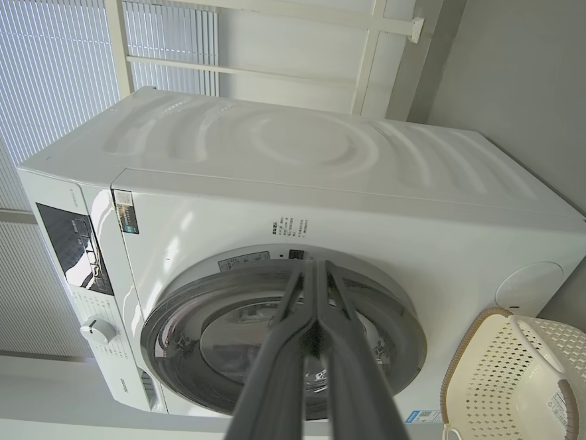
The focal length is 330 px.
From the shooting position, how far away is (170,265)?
1.540 feet

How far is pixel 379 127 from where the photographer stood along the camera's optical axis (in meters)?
0.66

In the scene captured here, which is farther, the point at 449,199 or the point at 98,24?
the point at 98,24

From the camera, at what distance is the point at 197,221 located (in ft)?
1.39

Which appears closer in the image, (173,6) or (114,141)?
(114,141)

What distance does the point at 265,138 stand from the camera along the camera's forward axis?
551 mm

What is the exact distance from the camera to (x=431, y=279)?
477 mm

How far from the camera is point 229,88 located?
1.13 metres

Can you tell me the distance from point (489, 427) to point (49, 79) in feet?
5.03

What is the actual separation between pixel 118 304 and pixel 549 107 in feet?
2.64

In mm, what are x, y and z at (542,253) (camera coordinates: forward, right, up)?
(444, 351, -47)

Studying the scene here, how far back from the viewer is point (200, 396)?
1.888 ft

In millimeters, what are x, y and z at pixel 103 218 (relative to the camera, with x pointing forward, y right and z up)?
(427, -244, 2)

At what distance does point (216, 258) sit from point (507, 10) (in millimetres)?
806

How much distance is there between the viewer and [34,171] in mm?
403

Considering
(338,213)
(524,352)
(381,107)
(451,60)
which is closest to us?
(338,213)

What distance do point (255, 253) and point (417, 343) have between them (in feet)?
0.93

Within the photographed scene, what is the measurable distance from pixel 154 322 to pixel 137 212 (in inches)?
6.42

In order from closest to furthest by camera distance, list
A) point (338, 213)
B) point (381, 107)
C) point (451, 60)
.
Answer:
point (338, 213) → point (451, 60) → point (381, 107)

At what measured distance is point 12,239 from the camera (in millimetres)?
1460

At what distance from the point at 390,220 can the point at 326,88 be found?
0.84 metres

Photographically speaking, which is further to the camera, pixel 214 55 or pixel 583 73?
pixel 214 55

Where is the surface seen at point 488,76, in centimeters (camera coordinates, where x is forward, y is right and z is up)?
(74.0, 45.9, 33.6)
